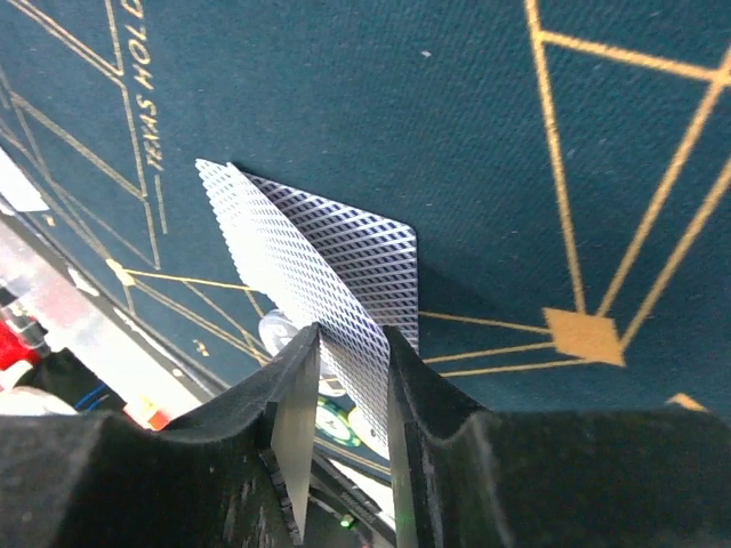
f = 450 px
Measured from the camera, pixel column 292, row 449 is 97 mm away.
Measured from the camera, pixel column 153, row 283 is 276 mm away.
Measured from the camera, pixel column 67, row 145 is 215 mm away.
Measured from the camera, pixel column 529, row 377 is 131 mm away.
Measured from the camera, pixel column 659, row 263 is 87 mm away.
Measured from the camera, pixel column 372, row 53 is 93 mm away.
